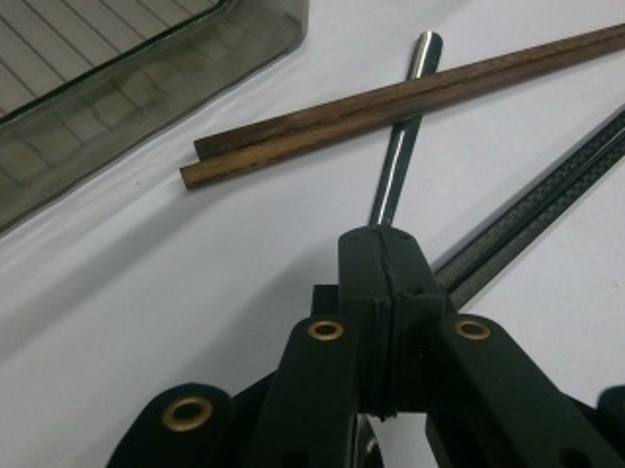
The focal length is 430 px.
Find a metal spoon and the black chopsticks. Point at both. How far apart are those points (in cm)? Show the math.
Metal spoon: at (405, 125), depth ~ 14.9 cm
Black chopsticks: at (594, 137), depth ~ 15.4 cm
Difference across the image ~ 7.0 cm
Depth difference = 15.4 - 14.9 = 0.5 cm
Straight-line distance = sqrt(difference across the image**2 + depth difference**2) = sqrt(7.0**2 + 0.5**2) = 7.0 cm
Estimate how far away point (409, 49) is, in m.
0.166
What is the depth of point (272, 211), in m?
0.130
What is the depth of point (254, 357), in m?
0.111
